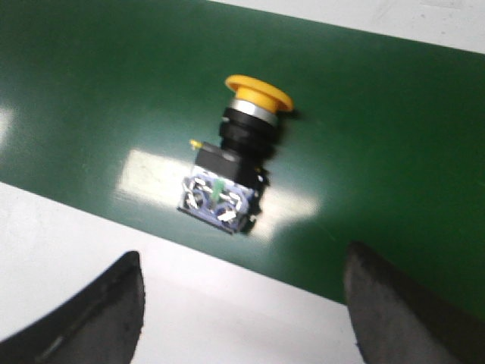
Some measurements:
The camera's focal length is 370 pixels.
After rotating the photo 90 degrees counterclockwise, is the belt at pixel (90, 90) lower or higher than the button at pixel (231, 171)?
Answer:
lower
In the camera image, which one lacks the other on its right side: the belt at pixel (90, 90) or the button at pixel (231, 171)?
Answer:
the button
